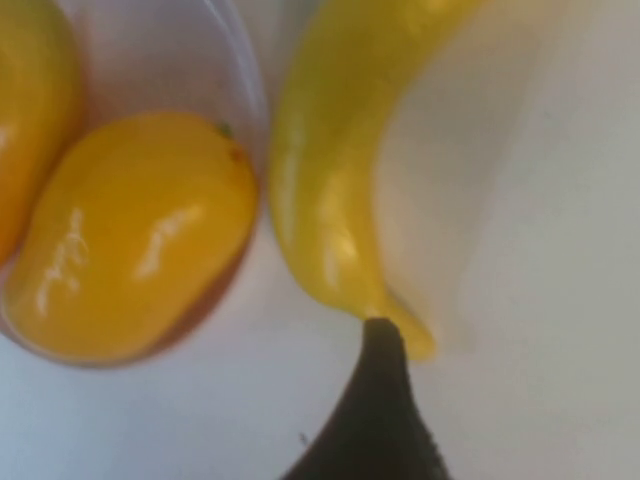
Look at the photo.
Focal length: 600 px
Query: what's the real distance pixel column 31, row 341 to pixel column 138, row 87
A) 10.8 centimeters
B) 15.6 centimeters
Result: A) 10.8 centimeters
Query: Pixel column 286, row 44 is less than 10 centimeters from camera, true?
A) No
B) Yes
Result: A) No
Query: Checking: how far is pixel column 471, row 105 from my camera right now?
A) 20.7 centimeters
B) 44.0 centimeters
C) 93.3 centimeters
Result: A) 20.7 centimeters
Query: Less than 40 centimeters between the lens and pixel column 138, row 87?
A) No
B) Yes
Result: B) Yes
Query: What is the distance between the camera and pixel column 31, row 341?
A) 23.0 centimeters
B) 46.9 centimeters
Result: A) 23.0 centimeters
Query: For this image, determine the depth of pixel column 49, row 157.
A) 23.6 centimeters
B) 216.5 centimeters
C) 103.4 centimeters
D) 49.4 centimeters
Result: A) 23.6 centimeters
